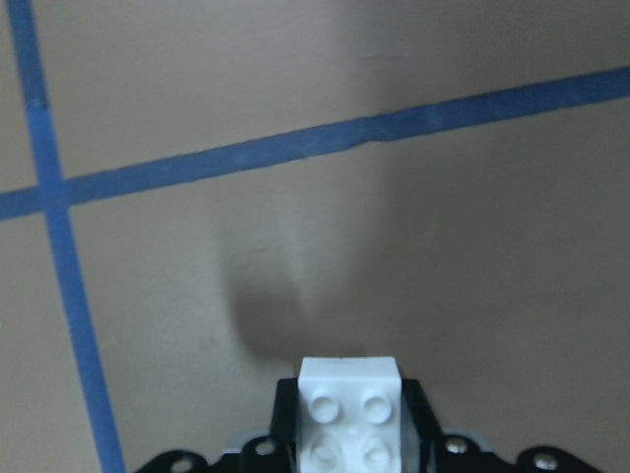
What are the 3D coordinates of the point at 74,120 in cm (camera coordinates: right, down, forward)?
(-9.4, -4.4, 17.3)

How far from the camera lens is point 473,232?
167 millimetres

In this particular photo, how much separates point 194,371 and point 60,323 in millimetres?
57

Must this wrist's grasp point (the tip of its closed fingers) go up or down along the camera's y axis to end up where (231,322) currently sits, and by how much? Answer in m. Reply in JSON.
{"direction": "up", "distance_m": 0.024}

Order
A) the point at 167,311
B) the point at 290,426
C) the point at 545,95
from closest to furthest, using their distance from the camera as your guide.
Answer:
the point at 290,426 < the point at 545,95 < the point at 167,311

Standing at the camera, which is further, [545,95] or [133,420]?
[133,420]

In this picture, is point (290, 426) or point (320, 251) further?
point (320, 251)

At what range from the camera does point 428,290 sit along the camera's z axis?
0.170 m

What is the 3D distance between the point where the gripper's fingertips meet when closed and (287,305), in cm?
4.3

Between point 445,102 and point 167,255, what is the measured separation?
119mm

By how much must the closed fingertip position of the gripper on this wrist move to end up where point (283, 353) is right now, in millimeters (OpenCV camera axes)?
(-26, -12, 19)

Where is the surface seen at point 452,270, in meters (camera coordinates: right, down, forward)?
(0.049, 0.013, 0.169)

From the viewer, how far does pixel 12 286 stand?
0.183 m

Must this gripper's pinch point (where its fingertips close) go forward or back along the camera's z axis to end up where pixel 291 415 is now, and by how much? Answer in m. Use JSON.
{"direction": "back", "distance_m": 0.029}

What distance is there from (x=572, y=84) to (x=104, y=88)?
0.170 m

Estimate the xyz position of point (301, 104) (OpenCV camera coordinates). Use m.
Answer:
(-0.006, -0.048, 0.168)

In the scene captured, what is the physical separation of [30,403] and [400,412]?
15.3 cm

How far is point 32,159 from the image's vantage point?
176 millimetres

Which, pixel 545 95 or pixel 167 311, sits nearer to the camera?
pixel 545 95

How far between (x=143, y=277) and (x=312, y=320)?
69 millimetres

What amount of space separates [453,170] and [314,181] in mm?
51

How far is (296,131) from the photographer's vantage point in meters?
0.168

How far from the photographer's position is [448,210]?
16.7cm

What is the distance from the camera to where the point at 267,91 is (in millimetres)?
168

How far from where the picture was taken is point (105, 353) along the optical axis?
0.184 m

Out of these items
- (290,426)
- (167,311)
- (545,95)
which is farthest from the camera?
(167,311)

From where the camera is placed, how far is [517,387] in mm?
172
